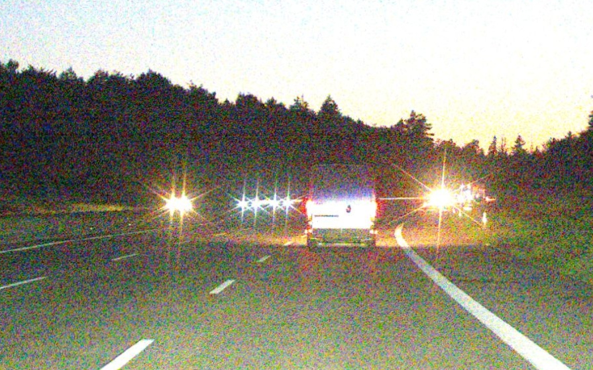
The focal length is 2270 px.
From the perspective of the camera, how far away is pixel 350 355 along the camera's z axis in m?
21.5

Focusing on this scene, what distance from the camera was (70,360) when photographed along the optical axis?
20.2 metres

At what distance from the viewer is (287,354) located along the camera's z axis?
21448 millimetres

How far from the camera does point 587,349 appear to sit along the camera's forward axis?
22.9 m

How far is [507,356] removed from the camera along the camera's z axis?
70.9 ft

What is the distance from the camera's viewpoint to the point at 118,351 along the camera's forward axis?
839 inches

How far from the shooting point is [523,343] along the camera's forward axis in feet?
77.0

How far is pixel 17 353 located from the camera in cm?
2120
